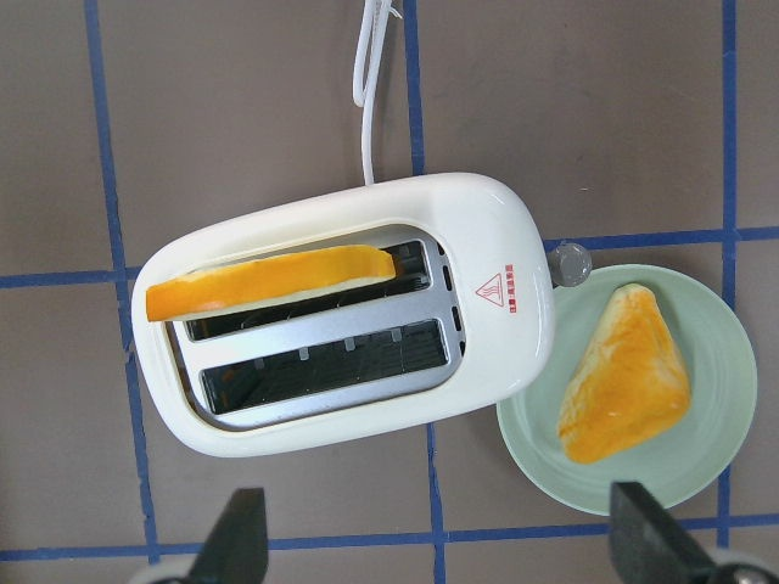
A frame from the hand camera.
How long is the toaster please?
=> 0.220 m
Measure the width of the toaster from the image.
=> 0.129 m
